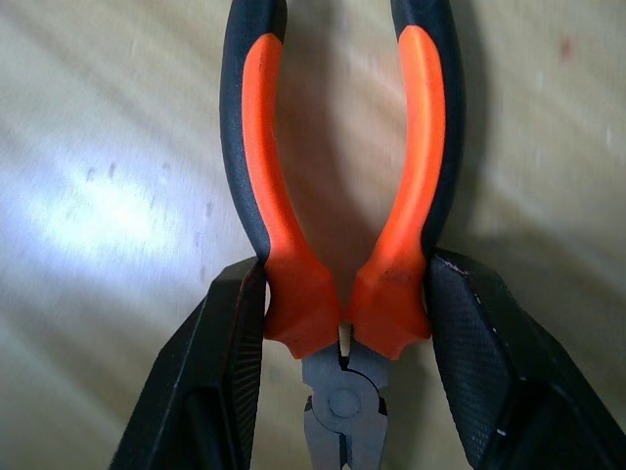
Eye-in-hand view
> I need the depth offset of the surface at (194, 129) relative to the orange-and-black pliers @ (279, 205), please.
21 mm
> The surface at (260, 258) further away than the surface at (30, 427)?
A: Yes
B: No
B
> camera to the surface at (470, 298) distance pls
A: 145 mm
B: 17 mm
C: 34 mm
D: 71 mm
D
> What's the range from the camera to the surface at (25, 148)?
A: 216 mm
B: 119 mm
B
> Report the point-to-point distance between the surface at (55, 365) and the orange-and-black pliers @ (279, 205).
A: 12 mm
B: 25 mm
C: 50 mm
D: 102 mm
D
> I need the actual distance from the surface at (470, 298) to the surface at (22, 191), not the on-screen one.
A: 62 mm
B: 133 mm
C: 287 mm
D: 29 mm
B
> Please report the distance between the lens and the surface at (22, 191).
A: 35 mm
B: 121 mm
C: 80 mm
D: 53 mm
B
> 80 mm — is the surface at (55, 365) closer than that to the camera?
A: Yes
B: No
B
